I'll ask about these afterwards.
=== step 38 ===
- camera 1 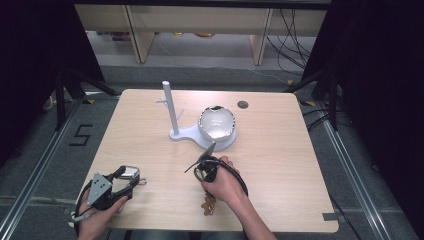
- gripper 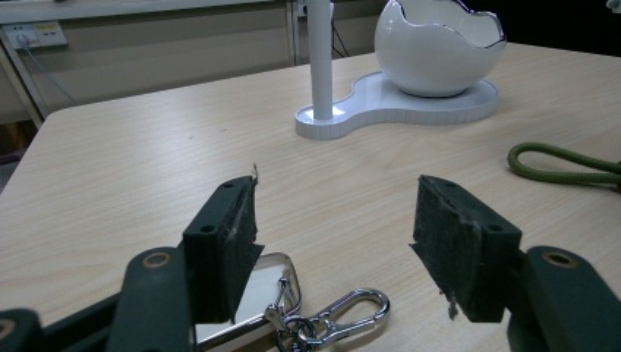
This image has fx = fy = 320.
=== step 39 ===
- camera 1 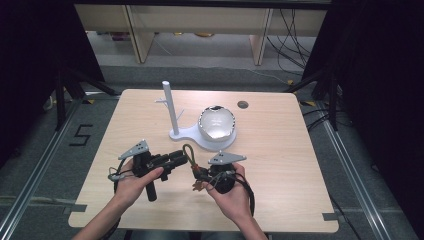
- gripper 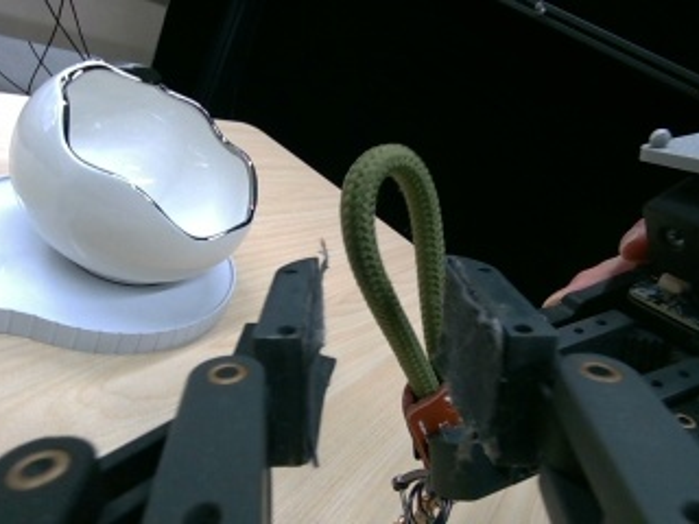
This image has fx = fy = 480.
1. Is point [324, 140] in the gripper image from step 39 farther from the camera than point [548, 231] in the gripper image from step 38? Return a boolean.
True
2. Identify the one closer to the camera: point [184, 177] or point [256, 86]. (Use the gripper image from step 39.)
point [184, 177]
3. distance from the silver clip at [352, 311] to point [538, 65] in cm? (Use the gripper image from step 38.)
53.0
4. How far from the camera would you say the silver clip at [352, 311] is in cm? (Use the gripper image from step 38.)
14.9
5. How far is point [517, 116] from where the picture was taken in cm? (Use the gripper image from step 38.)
33.6
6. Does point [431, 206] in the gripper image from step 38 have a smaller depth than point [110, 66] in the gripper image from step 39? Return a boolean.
True
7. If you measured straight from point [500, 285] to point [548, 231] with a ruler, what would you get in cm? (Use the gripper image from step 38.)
15.8
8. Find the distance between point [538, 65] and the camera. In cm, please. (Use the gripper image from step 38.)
48.8
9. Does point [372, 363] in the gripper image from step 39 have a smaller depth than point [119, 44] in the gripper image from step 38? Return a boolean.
True
